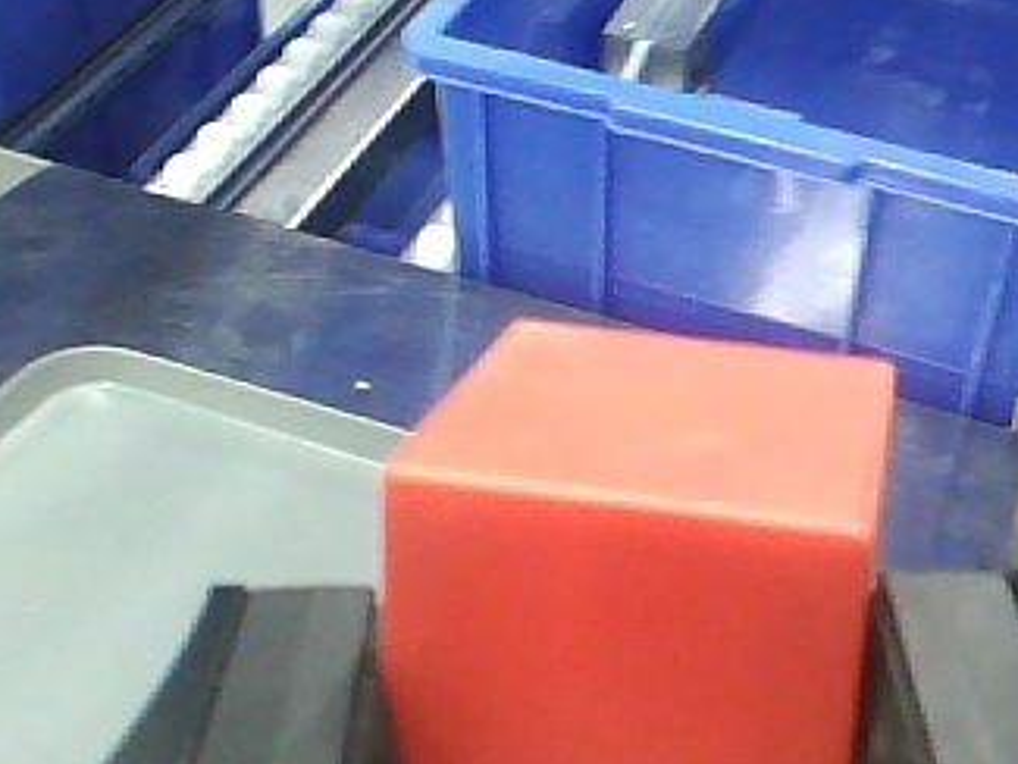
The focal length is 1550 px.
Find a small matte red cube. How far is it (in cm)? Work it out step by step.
Location: (634, 521)
Endpoints: (384, 607), (860, 659)
Apparent size = √((860 − 384)² + (659 − 607)²) = 479 px
Actual size ≈ 3.3 cm
Distance from the camera = focal length × actual size ÷ apparent size = 1550 × 3.3 ÷ 479 = 10.7 cm
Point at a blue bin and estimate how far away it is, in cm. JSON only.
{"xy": [906, 164], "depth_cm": 67.7}
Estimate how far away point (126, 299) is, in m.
0.778
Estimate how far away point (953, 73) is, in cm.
100.7
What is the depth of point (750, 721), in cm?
10.8
